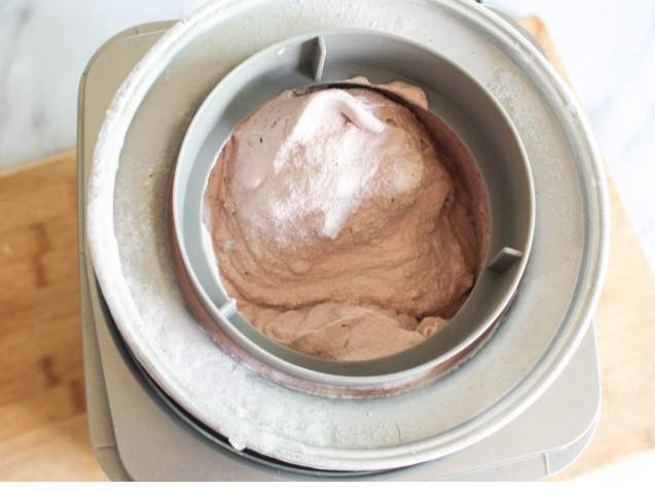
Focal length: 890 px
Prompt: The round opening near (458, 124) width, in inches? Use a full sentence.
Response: The estimated width of the round opening near (458, 124) is 5.1in.

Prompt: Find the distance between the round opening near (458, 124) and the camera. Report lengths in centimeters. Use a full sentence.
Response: The distance from the camera to the round opening near (458, 124) is 33.7cm.

